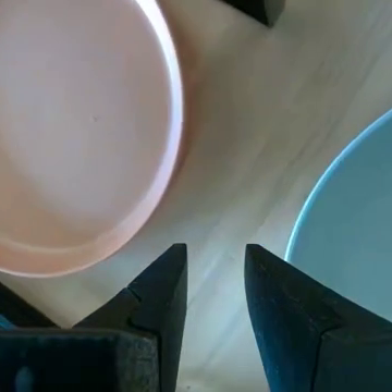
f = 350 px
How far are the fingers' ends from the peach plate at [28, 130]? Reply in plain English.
155 mm from the fingertips.
